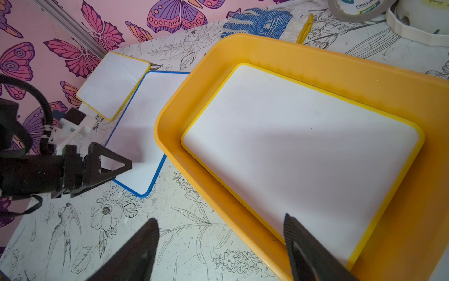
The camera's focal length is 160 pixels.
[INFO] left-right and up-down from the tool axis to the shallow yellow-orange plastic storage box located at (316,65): right 143 mm and up 72 mm
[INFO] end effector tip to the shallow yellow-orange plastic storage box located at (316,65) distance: 256 mm
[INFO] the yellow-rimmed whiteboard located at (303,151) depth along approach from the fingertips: 140 mm
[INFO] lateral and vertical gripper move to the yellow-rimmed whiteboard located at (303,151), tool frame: right 122 mm and down 34 mm
